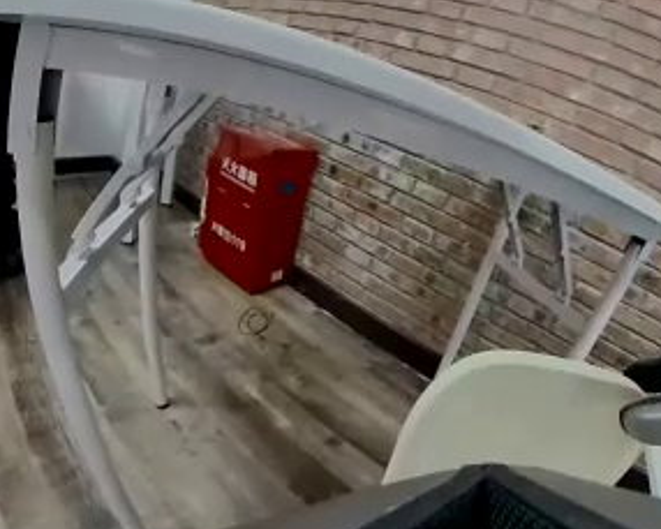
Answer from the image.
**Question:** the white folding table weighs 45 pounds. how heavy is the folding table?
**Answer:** 45 pounds

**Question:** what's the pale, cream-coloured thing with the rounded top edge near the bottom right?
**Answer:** it looks like the back of a chair.

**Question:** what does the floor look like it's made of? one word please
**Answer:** wood

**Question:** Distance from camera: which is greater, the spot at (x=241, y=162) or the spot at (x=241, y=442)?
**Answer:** the spot at (x=241, y=162)

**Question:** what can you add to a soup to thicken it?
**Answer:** a cornstarch slurry

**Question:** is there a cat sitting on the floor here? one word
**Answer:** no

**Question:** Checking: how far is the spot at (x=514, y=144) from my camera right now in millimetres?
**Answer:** 189 mm

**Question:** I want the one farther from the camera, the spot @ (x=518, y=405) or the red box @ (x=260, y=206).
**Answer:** the red box

